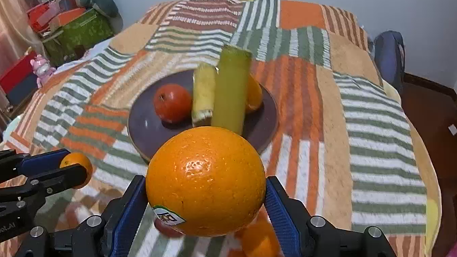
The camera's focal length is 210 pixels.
- If an ultrasonic sensor beside the lens pinged both, which echo would return first: the large orange seen at (x=205, y=178) or the smaller orange seen at (x=254, y=100)?
- The large orange
- Turning the photo upside down by flipping it top to bottom, on which side would the plate seen at (x=148, y=132) appear, left or right?
- Left
